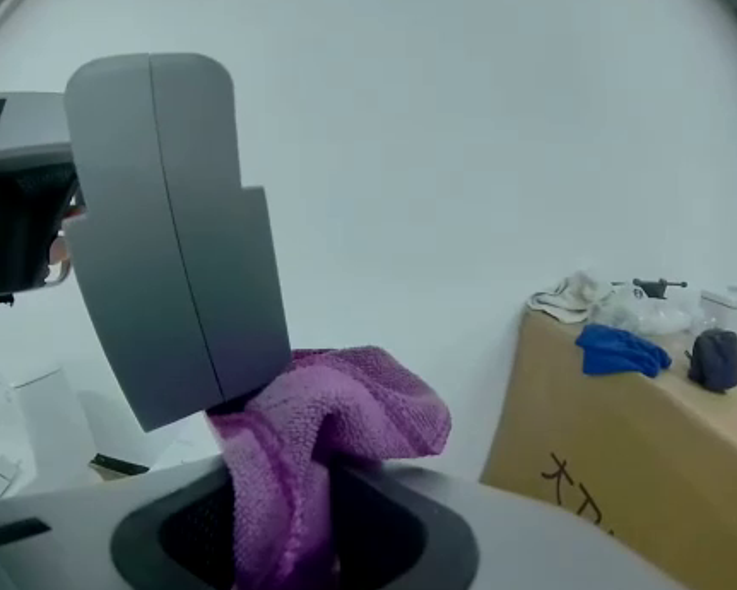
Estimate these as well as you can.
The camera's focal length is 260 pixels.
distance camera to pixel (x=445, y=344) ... 53 cm
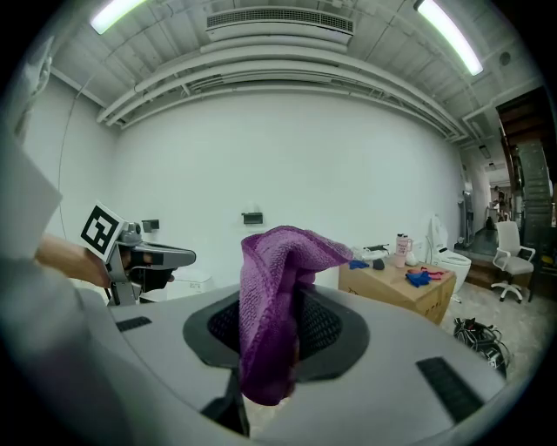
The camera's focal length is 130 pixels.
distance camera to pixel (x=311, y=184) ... 103 cm
